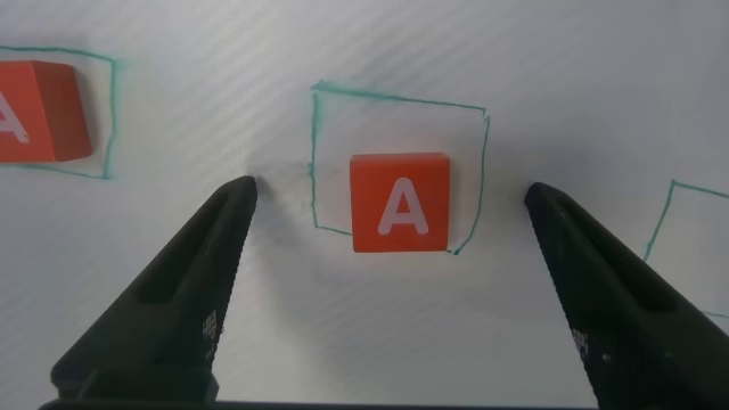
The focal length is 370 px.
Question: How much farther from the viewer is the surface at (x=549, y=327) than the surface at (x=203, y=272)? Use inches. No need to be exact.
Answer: 2 inches.

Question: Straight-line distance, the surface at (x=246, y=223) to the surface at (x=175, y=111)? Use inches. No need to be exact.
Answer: 2 inches.

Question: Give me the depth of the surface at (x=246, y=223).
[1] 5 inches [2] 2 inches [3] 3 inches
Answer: 1

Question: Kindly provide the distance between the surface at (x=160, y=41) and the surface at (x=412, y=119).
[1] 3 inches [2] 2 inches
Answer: 1

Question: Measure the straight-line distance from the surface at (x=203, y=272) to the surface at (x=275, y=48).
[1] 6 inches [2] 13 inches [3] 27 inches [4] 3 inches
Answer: 4

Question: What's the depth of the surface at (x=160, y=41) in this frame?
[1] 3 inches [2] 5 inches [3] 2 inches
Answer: 2

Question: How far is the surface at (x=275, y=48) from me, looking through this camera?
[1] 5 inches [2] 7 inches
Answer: 1

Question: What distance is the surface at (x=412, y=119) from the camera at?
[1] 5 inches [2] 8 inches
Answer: 1

